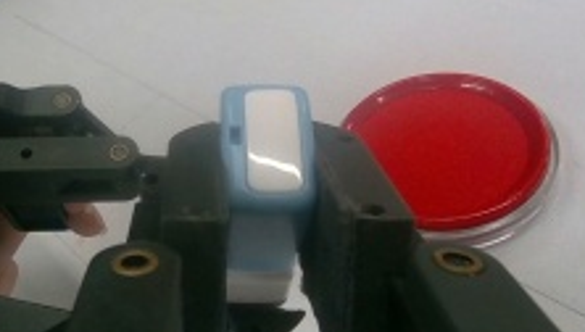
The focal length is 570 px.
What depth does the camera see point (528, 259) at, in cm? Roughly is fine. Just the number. 20
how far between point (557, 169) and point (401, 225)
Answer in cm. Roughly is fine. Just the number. 17
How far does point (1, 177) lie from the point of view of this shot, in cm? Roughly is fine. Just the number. 13
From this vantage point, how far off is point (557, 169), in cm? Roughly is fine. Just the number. 22
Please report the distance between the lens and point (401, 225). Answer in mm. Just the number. 69
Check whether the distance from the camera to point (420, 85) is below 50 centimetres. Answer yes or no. Yes.
